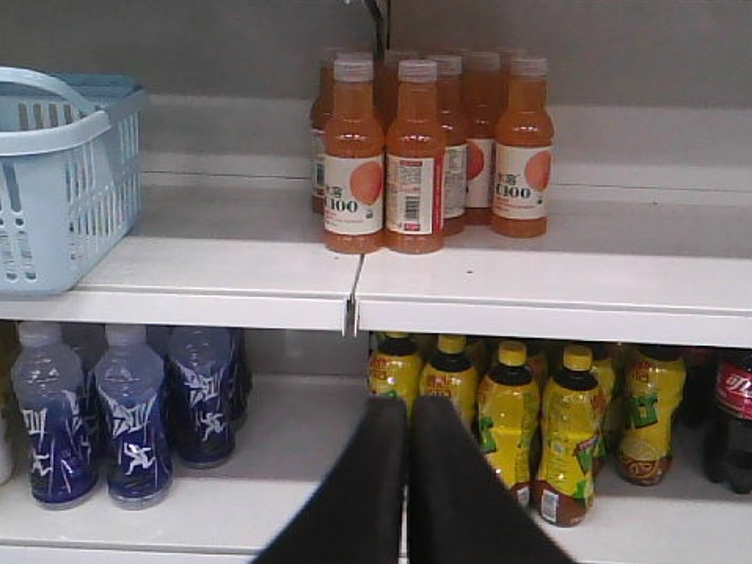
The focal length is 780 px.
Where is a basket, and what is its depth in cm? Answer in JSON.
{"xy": [22, 154], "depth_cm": 62.6}
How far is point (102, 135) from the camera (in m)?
0.74
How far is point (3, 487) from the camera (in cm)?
89.9
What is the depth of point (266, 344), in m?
1.14
